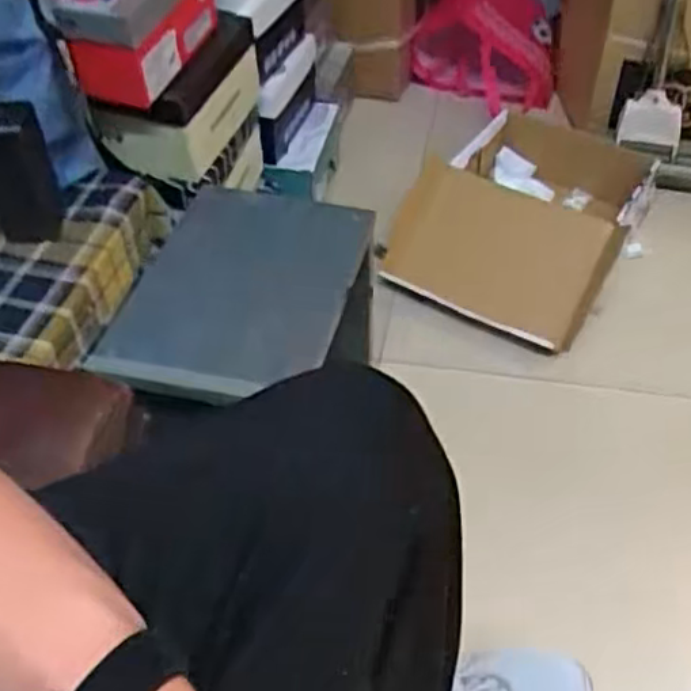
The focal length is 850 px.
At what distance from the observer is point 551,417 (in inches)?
44.65

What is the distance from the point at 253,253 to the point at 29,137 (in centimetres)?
37.5

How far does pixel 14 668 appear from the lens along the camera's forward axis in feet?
1.045

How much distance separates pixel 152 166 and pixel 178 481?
2.437 ft

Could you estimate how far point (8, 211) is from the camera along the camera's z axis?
0.870 metres

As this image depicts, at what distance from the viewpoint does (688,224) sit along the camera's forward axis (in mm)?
1382

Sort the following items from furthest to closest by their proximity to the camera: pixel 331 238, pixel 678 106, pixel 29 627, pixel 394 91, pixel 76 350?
pixel 394 91 → pixel 678 106 → pixel 331 238 → pixel 76 350 → pixel 29 627

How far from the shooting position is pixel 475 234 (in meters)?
1.362

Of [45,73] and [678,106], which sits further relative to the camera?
[678,106]

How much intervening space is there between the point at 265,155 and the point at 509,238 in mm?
408

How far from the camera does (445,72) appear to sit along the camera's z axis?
1.609m

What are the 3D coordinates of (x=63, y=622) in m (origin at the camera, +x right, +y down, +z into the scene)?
(-0.100, 0.098, 0.319)

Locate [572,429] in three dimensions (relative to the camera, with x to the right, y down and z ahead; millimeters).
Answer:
(305, 113, 1128)

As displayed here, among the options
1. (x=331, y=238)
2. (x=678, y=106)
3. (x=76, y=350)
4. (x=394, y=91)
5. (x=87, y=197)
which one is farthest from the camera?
(x=394, y=91)

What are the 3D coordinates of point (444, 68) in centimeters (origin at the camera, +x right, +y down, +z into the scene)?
(19.0, -53.2, 160.1)

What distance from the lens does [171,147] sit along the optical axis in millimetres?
1050

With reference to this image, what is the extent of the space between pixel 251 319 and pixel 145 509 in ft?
2.763

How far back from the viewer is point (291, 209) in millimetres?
1085

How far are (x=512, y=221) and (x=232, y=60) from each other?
0.490 meters

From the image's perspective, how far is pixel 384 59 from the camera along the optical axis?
63.99 inches

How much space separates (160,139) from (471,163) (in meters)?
0.510

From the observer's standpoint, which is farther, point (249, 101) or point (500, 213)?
point (500, 213)

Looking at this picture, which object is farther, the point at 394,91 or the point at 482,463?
the point at 394,91
